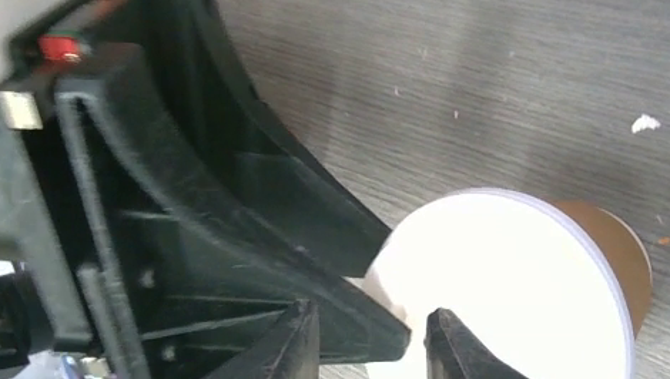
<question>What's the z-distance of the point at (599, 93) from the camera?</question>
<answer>The distance from the camera to the point at (599, 93) is 9.5 inches.</answer>
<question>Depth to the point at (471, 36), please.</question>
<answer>From the lens, the point at (471, 36) is about 10.9 inches away.</answer>
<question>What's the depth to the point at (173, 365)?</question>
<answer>Relative to the camera, the point at (173, 365) sits at a depth of 7.5 inches.</answer>
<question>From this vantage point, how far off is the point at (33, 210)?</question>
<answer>Relative to the camera, the point at (33, 210) sits at a depth of 6.2 inches.</answer>
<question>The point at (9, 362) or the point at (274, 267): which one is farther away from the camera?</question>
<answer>Checking the point at (9, 362) against the point at (274, 267), the farther from the camera turns out to be the point at (9, 362).</answer>
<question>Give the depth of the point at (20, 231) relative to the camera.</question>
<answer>The camera is separated from the point at (20, 231) by 6.4 inches.</answer>
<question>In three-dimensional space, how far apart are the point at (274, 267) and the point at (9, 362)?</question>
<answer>A string stretched from the point at (274, 267) to the point at (9, 362) would measure 12.9 inches.</answer>
